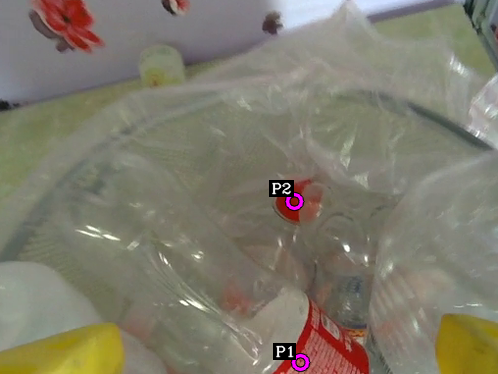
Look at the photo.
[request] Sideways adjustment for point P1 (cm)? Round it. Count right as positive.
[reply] 1
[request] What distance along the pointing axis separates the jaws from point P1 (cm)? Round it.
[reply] 5
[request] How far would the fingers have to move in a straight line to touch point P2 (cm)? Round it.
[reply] 14
